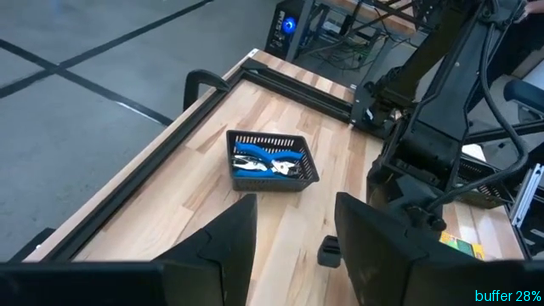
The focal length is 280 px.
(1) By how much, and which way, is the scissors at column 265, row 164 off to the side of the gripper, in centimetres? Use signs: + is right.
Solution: -2.7
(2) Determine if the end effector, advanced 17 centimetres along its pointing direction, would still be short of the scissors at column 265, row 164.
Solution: yes
